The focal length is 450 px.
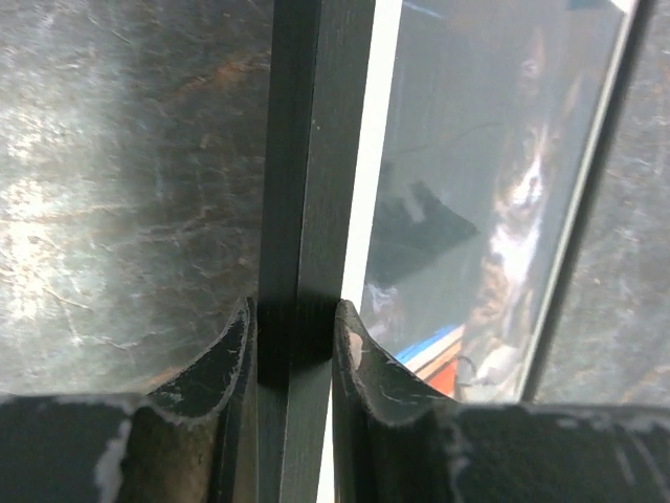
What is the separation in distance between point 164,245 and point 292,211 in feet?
0.497

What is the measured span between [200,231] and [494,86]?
204 millimetres

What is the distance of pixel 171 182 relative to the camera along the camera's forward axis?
0.232 m

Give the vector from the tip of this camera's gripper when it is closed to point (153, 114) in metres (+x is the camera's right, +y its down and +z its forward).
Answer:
(-0.078, -0.087, 0.069)

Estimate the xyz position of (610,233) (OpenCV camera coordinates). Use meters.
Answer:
(0.247, -0.016, 0.421)

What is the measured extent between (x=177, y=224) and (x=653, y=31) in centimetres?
38.0

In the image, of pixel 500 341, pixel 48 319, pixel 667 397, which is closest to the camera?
pixel 48 319

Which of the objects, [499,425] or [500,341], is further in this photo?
[500,341]

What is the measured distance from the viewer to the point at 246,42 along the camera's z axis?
22.6cm

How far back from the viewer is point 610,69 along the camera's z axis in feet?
1.147

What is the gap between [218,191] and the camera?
245 mm

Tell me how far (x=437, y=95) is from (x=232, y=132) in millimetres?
122

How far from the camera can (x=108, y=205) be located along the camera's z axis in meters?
0.221

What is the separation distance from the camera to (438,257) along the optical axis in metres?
0.321

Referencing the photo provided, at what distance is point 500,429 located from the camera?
0.033 m

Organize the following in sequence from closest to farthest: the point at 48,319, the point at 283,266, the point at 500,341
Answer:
the point at 283,266 < the point at 48,319 < the point at 500,341

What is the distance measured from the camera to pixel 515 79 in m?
0.301

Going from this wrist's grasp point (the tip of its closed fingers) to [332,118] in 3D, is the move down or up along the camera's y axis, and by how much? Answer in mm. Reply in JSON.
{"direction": "up", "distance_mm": 52}

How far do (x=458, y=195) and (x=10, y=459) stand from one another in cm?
30.4

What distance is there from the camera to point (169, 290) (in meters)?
0.250

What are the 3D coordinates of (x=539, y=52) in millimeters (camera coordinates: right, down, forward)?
(133, -130, 303)

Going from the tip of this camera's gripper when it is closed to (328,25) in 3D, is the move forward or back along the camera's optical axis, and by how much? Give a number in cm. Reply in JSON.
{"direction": "back", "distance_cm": 4.4}

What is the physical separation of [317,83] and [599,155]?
35.0 cm

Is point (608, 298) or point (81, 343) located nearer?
point (81, 343)

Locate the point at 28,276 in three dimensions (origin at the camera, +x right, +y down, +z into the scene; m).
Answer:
(-0.153, 0.012, 0.214)

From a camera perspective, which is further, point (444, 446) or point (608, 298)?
point (608, 298)

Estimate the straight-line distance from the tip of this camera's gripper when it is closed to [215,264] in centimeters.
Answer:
12.4
